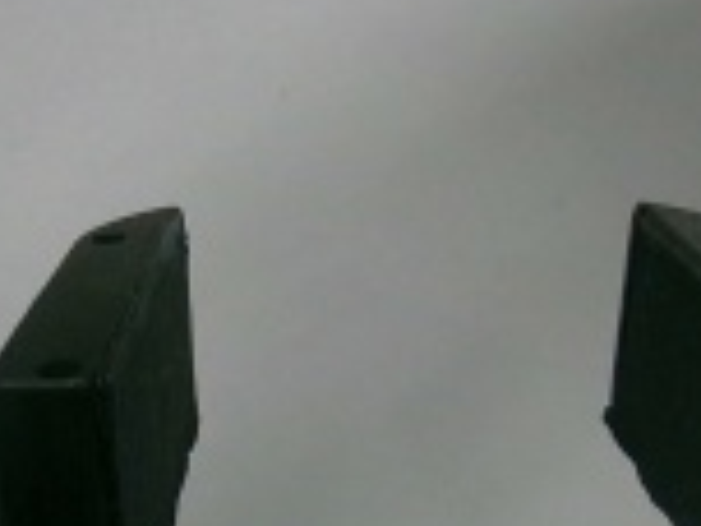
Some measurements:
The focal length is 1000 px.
- Find the depth of the spot at pixel (472, 403). [inches] Tell me briefly.
- The depth is 7in.
- Give an estimate of the distance between the spot at pixel (11, 500) and the spot at pixel (417, 380). [inches] Tell me briefly.
- Roughly 4in.
- The spot at pixel (417, 380) or the spot at pixel (338, 182): which one is nearer the camera? Tell me briefly.
- It looks like the spot at pixel (417, 380) is nearer.
- From where the camera is, is the spot at pixel (11, 500) the more distant one compared to the spot at pixel (168, 163)?
- No.
- From the camera, how far is the spot at pixel (362, 256), in inches? Tell me briefly.
- 8in from the camera.
- how about the spot at pixel (338, 251), is it farther than 4in from the camera
- Yes.
